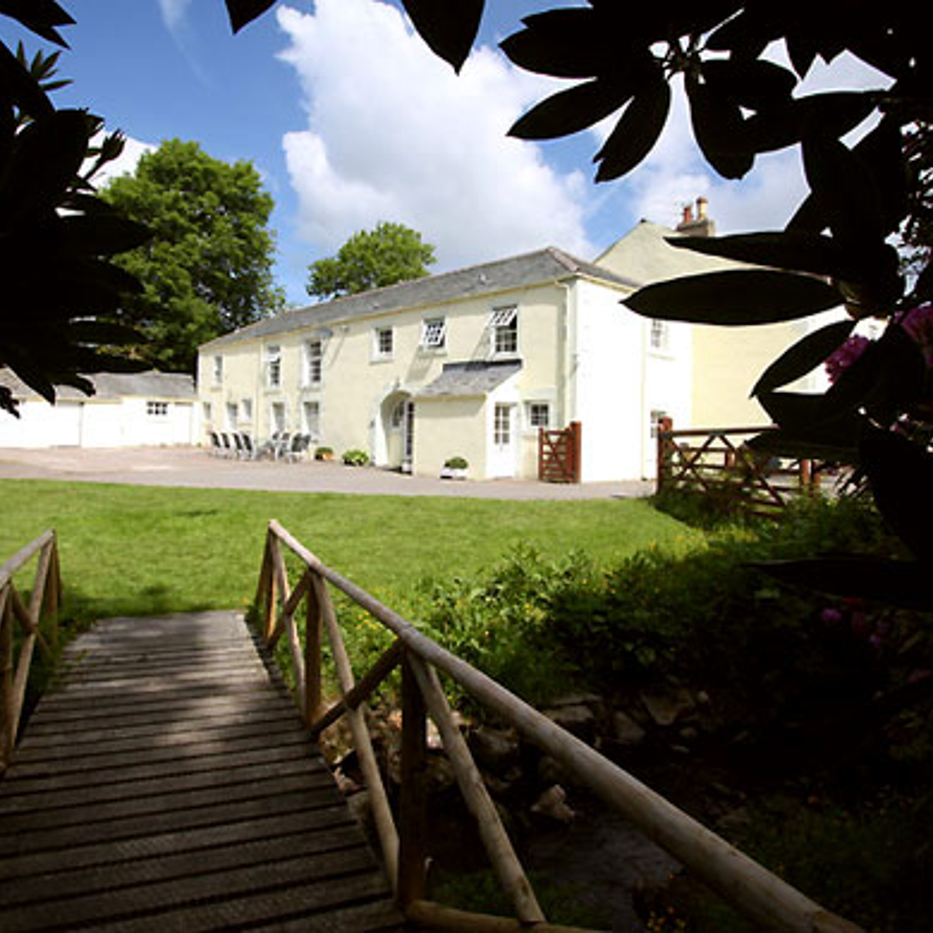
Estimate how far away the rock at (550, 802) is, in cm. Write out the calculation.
Edge pixels: (529, 810), (575, 810)
Actual size ≈ 31.9 cm
Size in pixels = 575 − 529 = 46 px
Focal length ≈ 650 px
Distance from the camera = focal length × actual size / size in pixels = 650 × 31.9 / 46 = 450.8 cm
